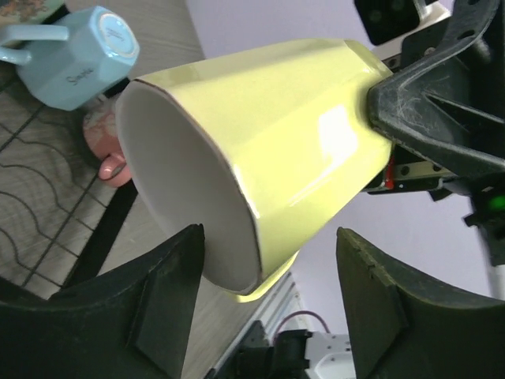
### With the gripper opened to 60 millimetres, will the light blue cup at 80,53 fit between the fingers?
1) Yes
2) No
2

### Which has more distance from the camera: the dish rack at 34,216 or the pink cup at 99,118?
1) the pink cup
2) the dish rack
1

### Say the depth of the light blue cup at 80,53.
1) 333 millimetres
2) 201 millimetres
1

